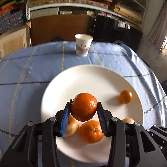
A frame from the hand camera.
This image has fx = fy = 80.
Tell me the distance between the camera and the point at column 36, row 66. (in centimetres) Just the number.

26.0

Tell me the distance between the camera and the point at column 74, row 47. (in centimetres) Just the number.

36.9

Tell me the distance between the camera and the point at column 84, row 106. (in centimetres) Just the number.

10.2

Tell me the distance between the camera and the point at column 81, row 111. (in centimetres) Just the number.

10.1

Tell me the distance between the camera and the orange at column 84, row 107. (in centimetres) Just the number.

10.1

